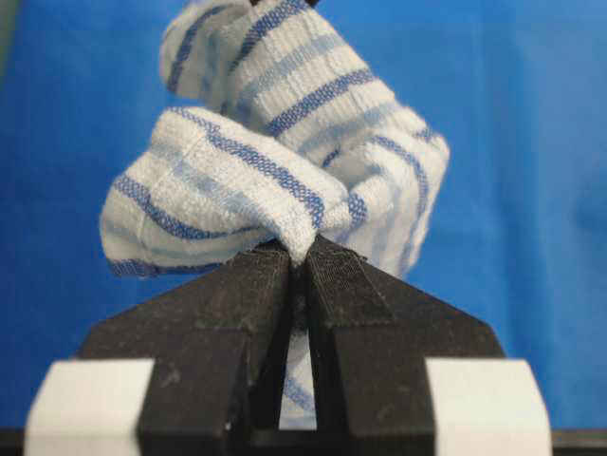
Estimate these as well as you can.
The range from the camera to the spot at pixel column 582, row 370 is 16.0in.
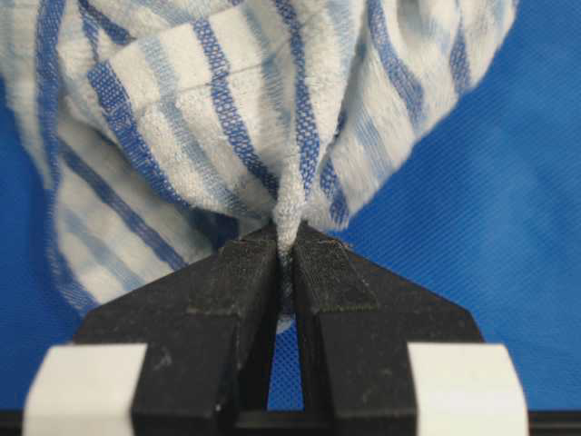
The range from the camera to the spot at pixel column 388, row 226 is 6.5in.
